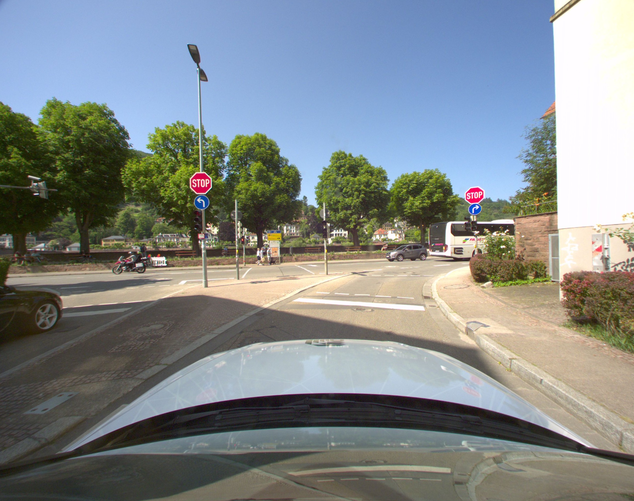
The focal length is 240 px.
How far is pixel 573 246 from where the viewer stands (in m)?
5.32

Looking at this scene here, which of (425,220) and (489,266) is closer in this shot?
(489,266)

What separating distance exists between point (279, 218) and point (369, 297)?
22936mm

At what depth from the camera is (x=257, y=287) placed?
9480mm

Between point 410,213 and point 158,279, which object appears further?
point 410,213

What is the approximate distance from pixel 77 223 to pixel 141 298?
26.8 meters

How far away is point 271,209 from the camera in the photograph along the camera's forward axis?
27.5 metres

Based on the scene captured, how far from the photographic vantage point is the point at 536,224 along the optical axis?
8782 mm

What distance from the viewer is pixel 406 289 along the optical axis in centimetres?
900

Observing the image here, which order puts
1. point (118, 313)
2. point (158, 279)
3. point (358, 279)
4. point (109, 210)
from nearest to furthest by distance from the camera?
point (118, 313)
point (358, 279)
point (158, 279)
point (109, 210)

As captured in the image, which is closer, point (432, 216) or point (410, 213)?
point (410, 213)

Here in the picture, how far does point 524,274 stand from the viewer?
839 centimetres

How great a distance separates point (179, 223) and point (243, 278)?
20.0m

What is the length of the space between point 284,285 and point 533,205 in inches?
396

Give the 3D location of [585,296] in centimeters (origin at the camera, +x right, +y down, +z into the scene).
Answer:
(405, 72, 363)

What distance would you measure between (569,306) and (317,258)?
23615 millimetres

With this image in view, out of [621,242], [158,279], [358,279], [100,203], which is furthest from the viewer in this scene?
[100,203]

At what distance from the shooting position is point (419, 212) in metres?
34.4

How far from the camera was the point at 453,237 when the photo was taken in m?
20.5

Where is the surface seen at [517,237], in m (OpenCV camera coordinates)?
(7.77, -0.46, 9.40)

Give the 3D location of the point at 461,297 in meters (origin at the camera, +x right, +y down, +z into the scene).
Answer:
(4.07, 1.38, 6.87)

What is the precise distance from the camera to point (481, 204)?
12.9 m

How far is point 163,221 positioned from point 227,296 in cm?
2668
